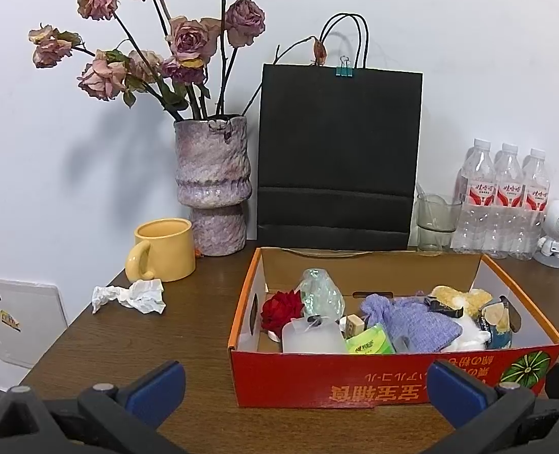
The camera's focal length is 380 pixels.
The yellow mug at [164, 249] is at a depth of 56.7 cm.
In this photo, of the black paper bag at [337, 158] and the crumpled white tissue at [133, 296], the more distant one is the black paper bag.
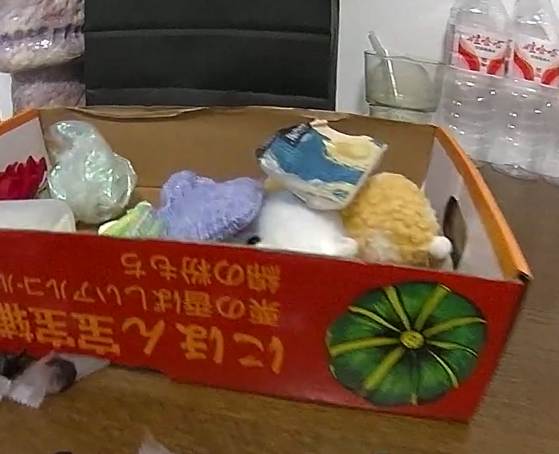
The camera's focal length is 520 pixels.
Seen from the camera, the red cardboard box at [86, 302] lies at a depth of 20.0 cm.
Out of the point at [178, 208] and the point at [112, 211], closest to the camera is the point at [178, 208].
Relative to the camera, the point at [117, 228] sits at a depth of 26.6 cm.
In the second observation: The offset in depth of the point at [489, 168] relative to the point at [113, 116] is 14.6 cm.
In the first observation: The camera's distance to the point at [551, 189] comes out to 65.8 cm.
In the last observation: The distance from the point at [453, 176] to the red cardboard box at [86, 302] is 22.8 cm.
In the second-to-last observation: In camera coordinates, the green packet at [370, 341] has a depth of 37.7 cm.
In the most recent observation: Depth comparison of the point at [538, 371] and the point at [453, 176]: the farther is the point at [453, 176].
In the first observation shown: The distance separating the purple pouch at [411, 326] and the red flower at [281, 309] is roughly 14.7 cm.
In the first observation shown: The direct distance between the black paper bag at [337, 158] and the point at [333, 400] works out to 38.8 cm.
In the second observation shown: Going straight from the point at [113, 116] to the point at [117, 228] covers 17.3 cm.
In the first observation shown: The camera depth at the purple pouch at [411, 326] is 37.6 cm.
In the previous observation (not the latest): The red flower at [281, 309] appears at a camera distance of 42.5 cm.
